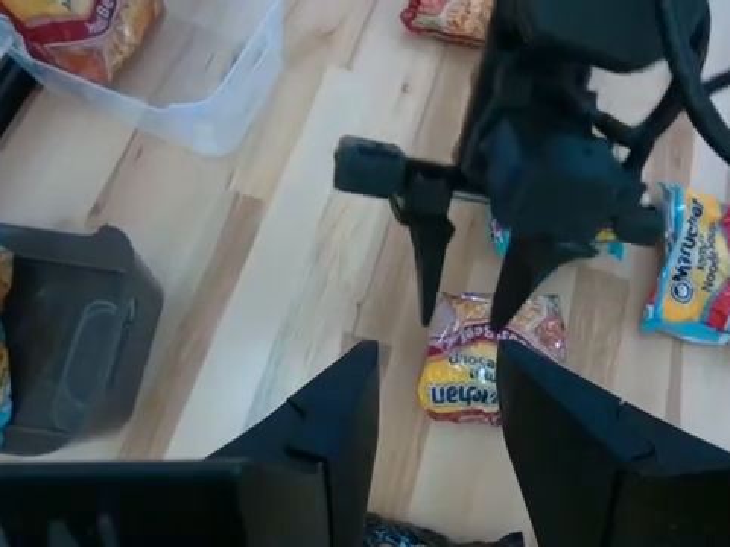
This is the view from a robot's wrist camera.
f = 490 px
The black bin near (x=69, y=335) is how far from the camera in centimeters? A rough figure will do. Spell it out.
Thirty-seven centimetres

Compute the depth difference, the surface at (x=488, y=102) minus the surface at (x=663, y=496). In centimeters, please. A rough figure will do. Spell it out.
Nineteen centimetres

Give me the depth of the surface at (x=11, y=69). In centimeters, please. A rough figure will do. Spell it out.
Forty-two centimetres

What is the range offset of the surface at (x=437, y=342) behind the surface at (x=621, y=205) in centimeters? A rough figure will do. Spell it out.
Fourteen centimetres

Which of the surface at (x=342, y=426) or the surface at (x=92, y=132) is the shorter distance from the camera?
The surface at (x=342, y=426)

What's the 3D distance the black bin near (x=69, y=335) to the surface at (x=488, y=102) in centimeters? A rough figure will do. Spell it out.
Thirty-four centimetres

